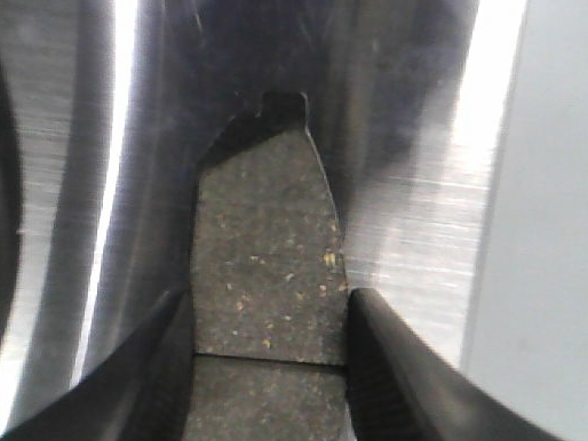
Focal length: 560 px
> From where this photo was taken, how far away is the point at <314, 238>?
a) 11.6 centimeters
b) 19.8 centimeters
a
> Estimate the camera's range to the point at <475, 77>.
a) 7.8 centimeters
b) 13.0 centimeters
b
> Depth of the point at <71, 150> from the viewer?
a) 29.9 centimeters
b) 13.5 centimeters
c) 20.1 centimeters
b
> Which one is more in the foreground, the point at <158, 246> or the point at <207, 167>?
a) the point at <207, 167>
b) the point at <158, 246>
a
